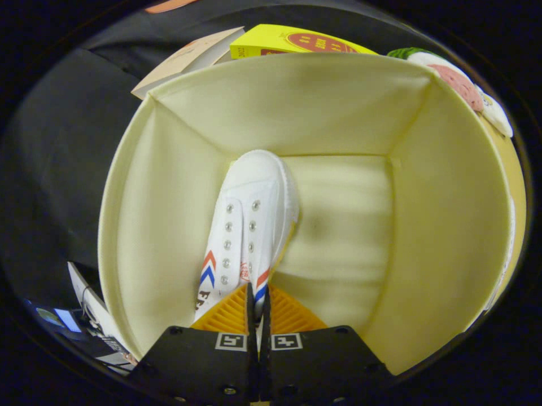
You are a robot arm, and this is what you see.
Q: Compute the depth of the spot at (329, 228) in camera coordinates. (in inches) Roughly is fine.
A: 7
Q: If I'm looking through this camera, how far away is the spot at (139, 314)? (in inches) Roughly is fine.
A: 3
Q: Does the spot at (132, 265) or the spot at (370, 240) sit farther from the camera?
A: spot at (370, 240)
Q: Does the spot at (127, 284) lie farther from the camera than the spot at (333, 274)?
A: nope
